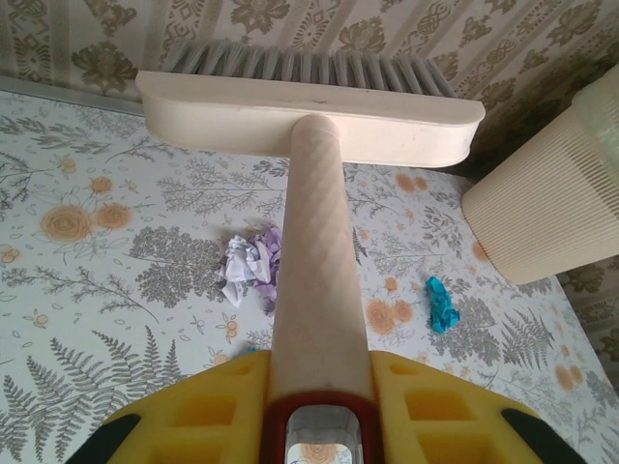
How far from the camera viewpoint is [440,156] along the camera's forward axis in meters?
0.17

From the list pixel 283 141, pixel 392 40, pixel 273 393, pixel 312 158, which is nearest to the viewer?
pixel 273 393

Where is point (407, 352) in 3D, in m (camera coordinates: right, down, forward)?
(0.121, 0.153, 0.481)

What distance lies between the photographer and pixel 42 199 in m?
0.36

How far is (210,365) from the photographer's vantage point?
36.0 centimetres

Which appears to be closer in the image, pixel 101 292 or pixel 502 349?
pixel 101 292

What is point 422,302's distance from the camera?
0.54 meters

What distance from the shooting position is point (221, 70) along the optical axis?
0.17 meters

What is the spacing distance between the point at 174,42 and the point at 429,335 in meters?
0.49

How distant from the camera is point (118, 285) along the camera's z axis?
354 mm

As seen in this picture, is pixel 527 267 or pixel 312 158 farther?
pixel 527 267

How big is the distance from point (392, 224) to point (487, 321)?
213 millimetres

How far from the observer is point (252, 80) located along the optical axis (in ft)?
0.52

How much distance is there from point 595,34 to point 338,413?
2.333ft

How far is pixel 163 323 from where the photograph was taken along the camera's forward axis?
35.8 cm

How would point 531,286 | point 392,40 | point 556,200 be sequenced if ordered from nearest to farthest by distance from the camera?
1. point 392,40
2. point 556,200
3. point 531,286

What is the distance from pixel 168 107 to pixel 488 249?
0.64 meters

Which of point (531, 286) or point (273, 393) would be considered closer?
point (273, 393)

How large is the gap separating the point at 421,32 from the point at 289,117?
0.42 meters

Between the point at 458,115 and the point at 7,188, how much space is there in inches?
15.57

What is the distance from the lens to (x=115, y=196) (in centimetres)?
39.5

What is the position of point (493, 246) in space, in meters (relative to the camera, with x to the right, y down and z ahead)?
(0.315, 0.025, 0.653)

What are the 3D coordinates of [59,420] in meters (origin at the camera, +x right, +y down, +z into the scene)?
(-0.196, 0.145, 0.288)
